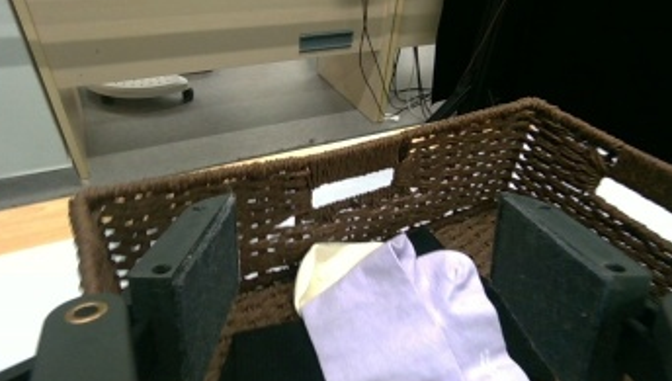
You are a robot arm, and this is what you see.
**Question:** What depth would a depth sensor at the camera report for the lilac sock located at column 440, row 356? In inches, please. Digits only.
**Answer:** 10.5

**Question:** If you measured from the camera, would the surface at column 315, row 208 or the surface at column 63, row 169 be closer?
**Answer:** surface at column 315, row 208

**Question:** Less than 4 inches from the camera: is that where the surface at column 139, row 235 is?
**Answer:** no

